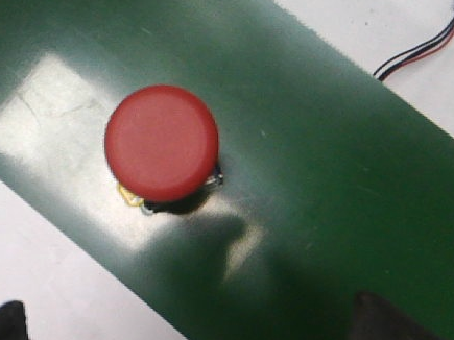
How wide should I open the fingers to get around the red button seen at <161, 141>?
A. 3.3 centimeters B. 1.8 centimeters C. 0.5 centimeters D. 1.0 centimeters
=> A
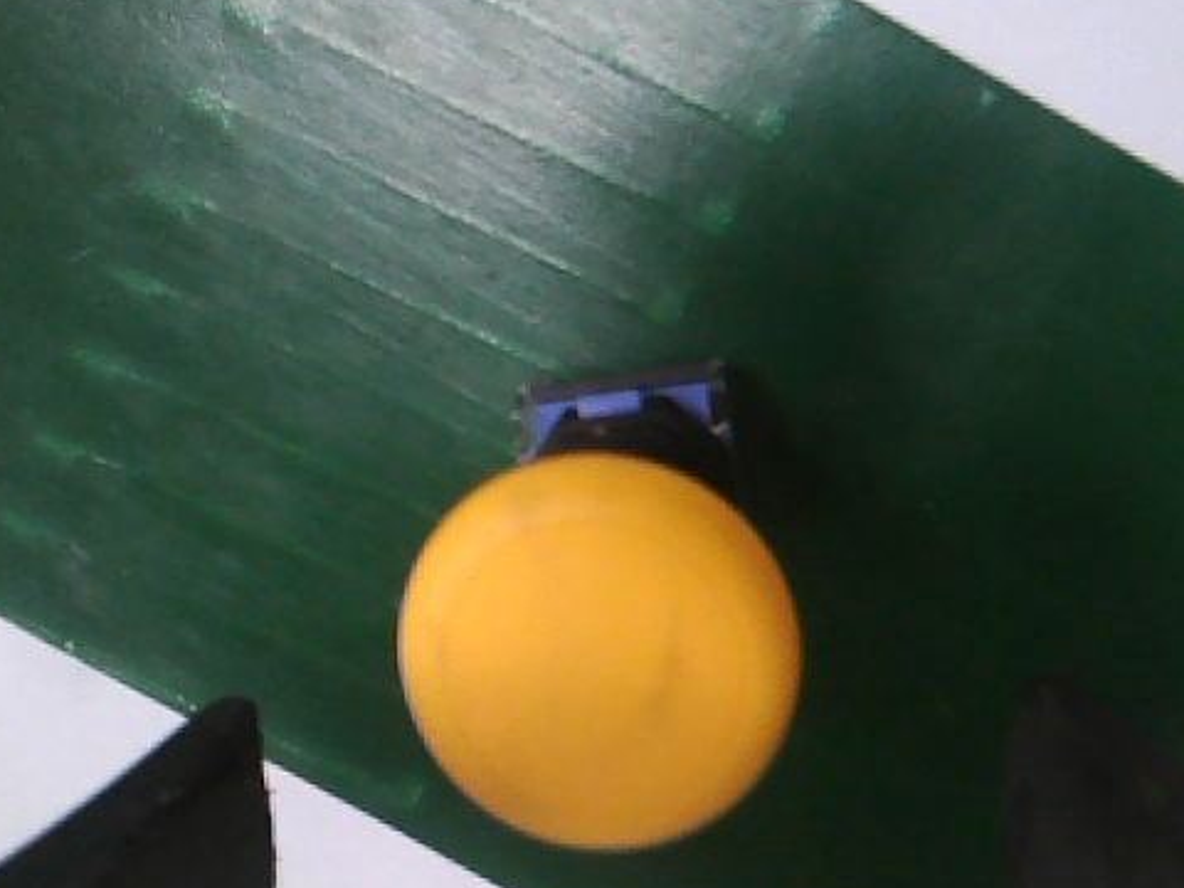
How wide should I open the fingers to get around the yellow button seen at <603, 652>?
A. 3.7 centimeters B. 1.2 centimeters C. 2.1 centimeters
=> A
